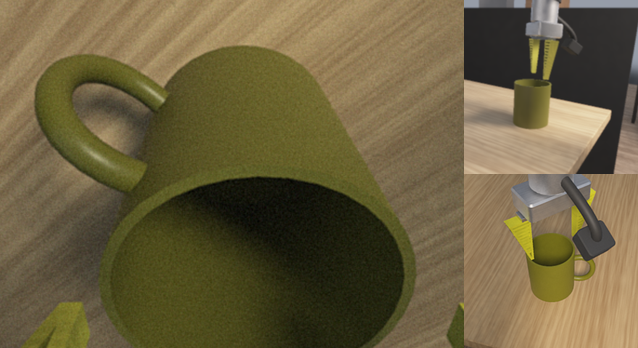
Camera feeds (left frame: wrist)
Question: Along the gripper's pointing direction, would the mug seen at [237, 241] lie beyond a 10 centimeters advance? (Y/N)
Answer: N

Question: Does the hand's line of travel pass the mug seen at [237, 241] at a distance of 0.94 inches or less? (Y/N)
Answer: N

